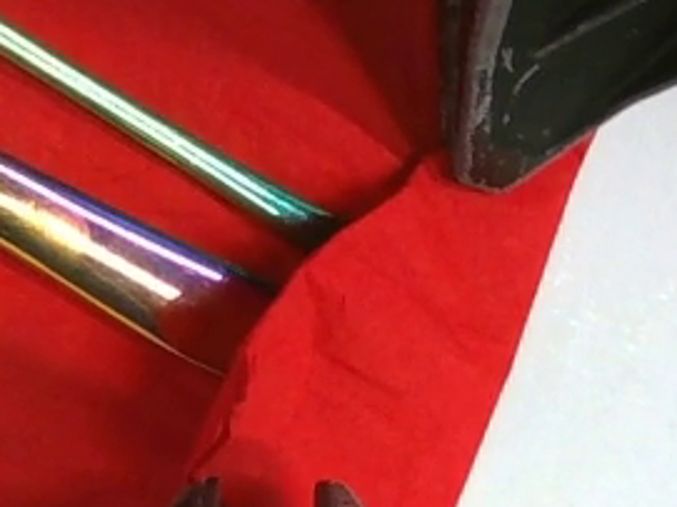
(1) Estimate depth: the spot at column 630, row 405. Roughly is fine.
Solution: Along the camera's viewing axis, the spot at column 630, row 405 is 21 centimeters out.
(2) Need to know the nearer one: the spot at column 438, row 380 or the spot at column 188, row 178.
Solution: Looking at the spot at column 438, row 380 and the spot at column 188, row 178, the camera sits closer to the spot at column 188, row 178.
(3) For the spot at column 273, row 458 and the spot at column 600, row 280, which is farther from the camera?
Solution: Of the two, the spot at column 273, row 458 and the spot at column 600, row 280, the farther is the spot at column 600, row 280.
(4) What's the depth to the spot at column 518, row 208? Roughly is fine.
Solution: From the lens, the spot at column 518, row 208 is about 19 centimeters away.
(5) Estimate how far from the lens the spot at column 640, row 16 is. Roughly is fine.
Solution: The spot at column 640, row 16 appears at a camera distance of 15 centimeters.
